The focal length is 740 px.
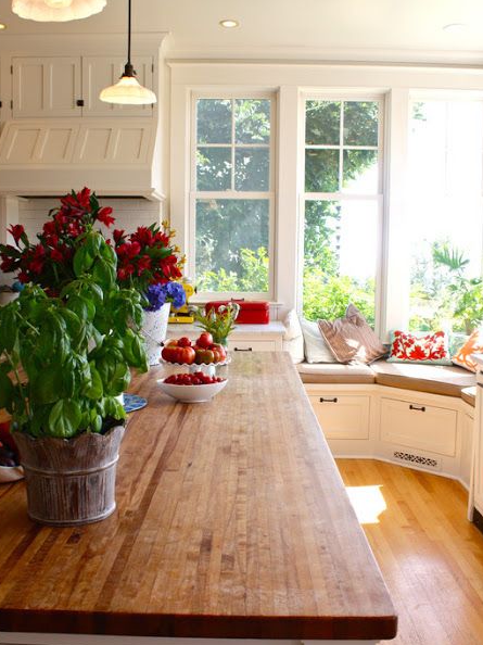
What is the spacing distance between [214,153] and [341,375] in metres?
2.09

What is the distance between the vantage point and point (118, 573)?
1110 mm

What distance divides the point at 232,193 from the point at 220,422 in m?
4.02

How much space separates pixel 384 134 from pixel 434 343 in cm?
171

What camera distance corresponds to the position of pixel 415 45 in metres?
5.44

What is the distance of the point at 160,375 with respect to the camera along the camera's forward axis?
2.89 metres

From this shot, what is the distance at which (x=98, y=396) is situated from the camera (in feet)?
3.91

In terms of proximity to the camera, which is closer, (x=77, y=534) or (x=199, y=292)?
(x=77, y=534)

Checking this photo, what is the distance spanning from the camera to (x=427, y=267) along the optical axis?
19.5 feet

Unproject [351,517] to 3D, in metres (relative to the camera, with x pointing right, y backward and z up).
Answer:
(0.20, -1.37, -0.36)

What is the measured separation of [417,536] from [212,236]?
3064 millimetres

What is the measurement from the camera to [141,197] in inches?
215

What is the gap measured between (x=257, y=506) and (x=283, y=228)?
14.8ft

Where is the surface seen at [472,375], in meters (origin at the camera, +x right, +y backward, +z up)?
(1.59, -5.07, -0.36)

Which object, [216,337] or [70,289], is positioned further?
[216,337]

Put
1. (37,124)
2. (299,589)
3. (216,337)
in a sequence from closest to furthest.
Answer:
(299,589) < (216,337) < (37,124)

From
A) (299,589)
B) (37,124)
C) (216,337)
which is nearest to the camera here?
(299,589)

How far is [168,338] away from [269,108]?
2.11 m

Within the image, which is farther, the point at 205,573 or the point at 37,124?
the point at 37,124

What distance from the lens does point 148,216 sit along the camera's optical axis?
18.5 ft

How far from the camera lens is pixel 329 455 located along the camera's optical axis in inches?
68.8

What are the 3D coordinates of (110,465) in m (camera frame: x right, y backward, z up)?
(-0.23, -1.30, -0.25)

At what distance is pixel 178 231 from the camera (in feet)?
19.1
